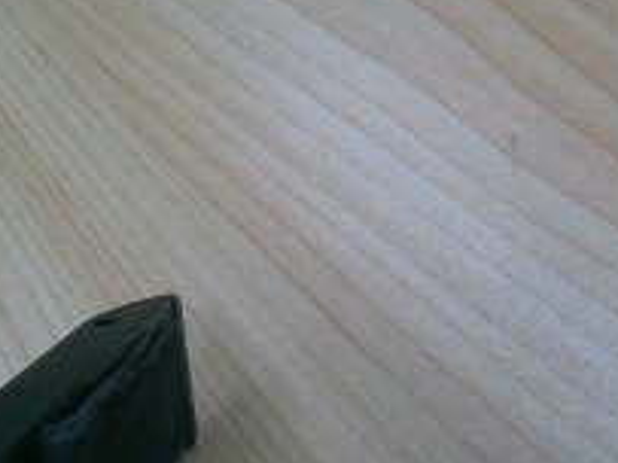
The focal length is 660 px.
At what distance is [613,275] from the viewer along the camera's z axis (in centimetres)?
10.5

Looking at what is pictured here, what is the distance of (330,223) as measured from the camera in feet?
0.387

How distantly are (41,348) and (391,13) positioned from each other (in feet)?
0.305

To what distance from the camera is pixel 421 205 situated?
117 mm

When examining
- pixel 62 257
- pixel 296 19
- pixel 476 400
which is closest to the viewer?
pixel 476 400

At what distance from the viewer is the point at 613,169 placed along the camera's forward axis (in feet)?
0.380

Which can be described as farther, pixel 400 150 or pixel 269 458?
pixel 400 150

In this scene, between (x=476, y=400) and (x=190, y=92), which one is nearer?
(x=476, y=400)

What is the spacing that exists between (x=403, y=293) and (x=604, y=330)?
1.32 inches

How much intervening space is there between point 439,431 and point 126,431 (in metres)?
0.047

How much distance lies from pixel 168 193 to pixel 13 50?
0.052 metres

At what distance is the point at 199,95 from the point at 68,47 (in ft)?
0.104

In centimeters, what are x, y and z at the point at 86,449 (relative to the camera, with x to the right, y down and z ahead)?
(-2.0, 2.0, 6.3)

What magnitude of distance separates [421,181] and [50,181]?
6.7 centimetres

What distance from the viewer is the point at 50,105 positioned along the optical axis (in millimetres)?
140

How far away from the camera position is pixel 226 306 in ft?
0.370

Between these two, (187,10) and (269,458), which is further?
(187,10)

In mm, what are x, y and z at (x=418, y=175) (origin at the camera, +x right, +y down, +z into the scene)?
(20, -10, 121)

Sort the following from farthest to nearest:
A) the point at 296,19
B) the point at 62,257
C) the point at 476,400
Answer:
the point at 296,19
the point at 62,257
the point at 476,400

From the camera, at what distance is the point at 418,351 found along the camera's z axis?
0.341ft

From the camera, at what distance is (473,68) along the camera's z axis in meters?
0.132

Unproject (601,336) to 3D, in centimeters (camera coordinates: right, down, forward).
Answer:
(4.7, 1.7, 10.0)

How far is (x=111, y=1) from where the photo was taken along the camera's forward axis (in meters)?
0.154
